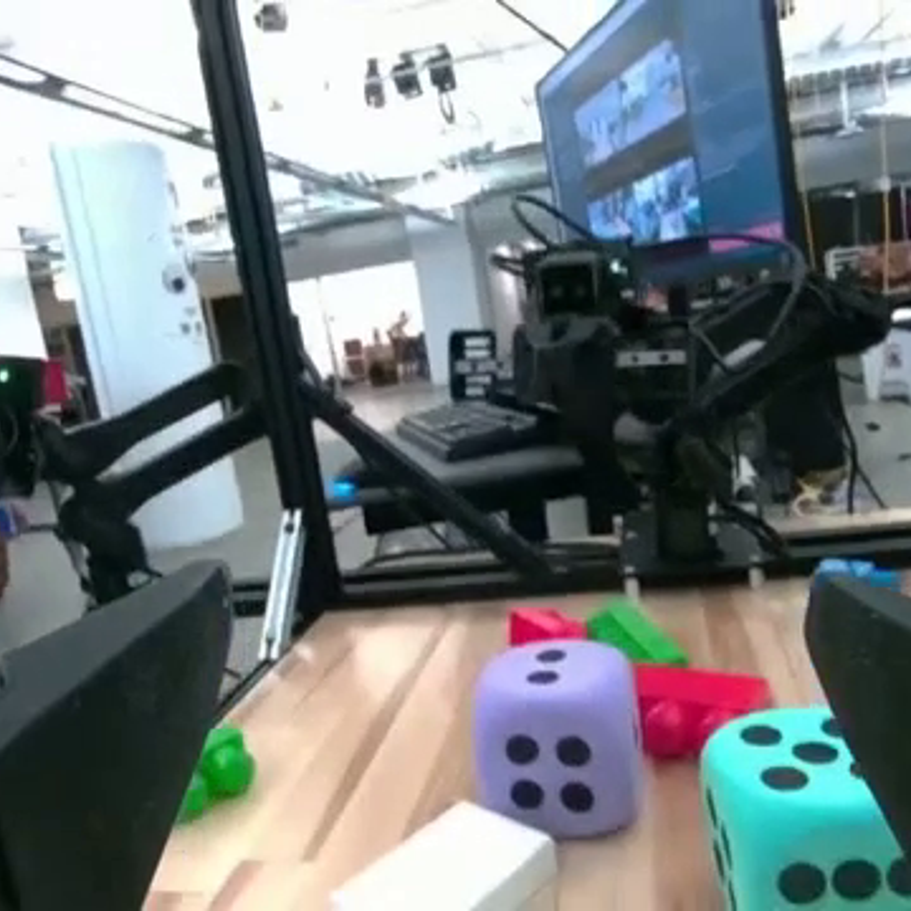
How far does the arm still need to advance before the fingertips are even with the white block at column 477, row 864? about 0.200 metres
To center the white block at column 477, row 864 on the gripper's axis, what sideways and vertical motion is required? right 0.002 metres; down 0.257 metres
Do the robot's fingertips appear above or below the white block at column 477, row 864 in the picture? above
